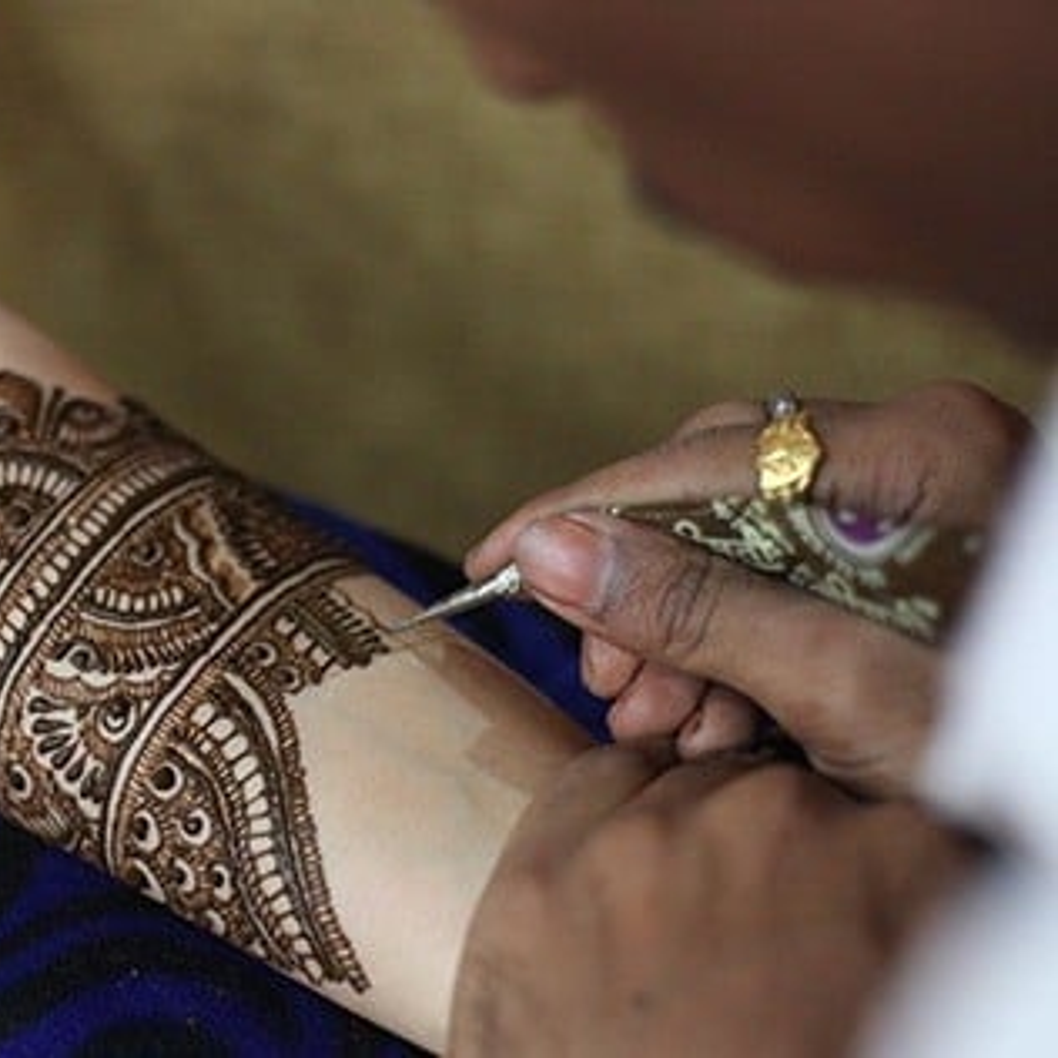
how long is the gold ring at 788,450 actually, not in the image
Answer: around 20 millimetres
